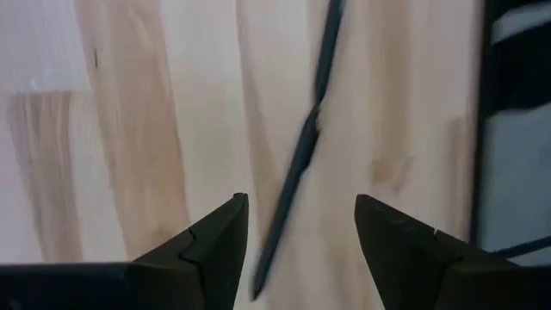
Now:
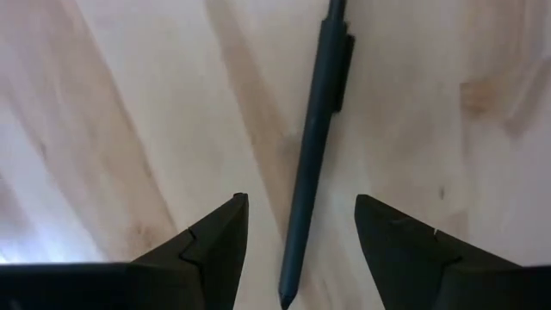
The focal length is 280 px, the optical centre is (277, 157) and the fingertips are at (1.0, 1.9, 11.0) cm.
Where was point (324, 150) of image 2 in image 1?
[295, 191]
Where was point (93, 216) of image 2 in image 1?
[131, 219]
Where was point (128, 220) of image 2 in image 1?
[156, 224]
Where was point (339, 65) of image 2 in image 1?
[311, 144]
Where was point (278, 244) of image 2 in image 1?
[258, 250]
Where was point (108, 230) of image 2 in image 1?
[138, 231]
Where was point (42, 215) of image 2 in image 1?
[93, 217]
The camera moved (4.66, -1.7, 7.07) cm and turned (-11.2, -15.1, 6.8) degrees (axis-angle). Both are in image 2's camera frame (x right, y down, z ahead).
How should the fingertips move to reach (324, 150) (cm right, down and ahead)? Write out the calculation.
Same point in image 1: (295, 191)
Lens distortion: small
Without the rotation = (295, 191) rotated by (11.2, 15.1, -6.8) degrees = (373, 129)
Shift in x = 373 - 324 = 49 px
Pixels from centre = 373 - 277 = 96 px
Depth = (focal length * move right - pixels from centre * move ahead) / shift = (280 * 4.66 - 96 * 7.07) / 49 = (1304.8 - 678.72) / 49 = 626.08 / 49 = 12.8 cm
Right of the camera = (x - centre x) * depth / focal length = (324 - 277) * 12.8 / 280 = 2.1 cm
Down from the camera = (y - centre y) * depth / focal length = (150 - 157) * 12.8 / 280 = -0.3 cm
From the fingertips = (right, down, depth) - fingertips = (2.1, -0.3, 12.8) - (1.0, 1.9, 11.0) = (1.1, -2.2, 1.8) cm
Is that point where the fingertips would close? no
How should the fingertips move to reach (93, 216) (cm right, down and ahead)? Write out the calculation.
Same point in image 1: (131, 219)
Lens distortion: small
Without the rotation = (131, 219) rotated by (11.2, 15.1, -6.8) degrees = (222, 171)
Shift in x = 222 - 93 = 129 px
Pixels from centre = 222 - 277 = -55 px
Depth = (focal length * move right - pixels from centre * move ahead) / shift = (280 * 4.66 - (-55) * 7.07) / 129 = (1304.8 - (-388.85)) / 129 = 1693.65 / 129 = 13.1 cm
Right of the camera = (x - centre x) * depth / focal length = (93 - 277) * 13.1 / 280 = -8.6 cm
Down from the camera = (y - centre y) * depth / focal length = (216 - 157) * 13.1 / 280 = 2.8 cm
From the fingertips = (right, down, depth) - fingertips = (-8.6, 2.8, 13.1) - (1.0, 1.9, 11.0) = (-9.6, 0.9, 2.1) cm
Is that point where the fingertips would close? no
